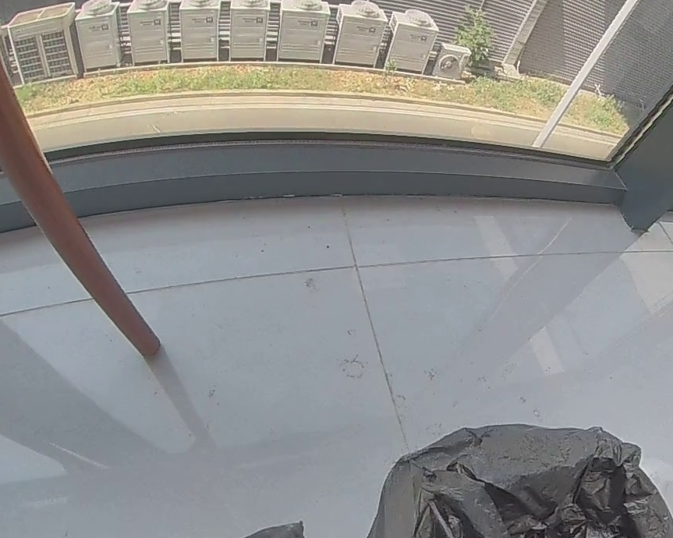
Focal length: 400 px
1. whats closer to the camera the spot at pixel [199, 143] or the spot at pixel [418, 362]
the spot at pixel [418, 362]
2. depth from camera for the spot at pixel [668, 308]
0.648 m
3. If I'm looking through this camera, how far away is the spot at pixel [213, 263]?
0.583 m
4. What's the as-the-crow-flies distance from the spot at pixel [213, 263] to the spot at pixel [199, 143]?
0.193 m
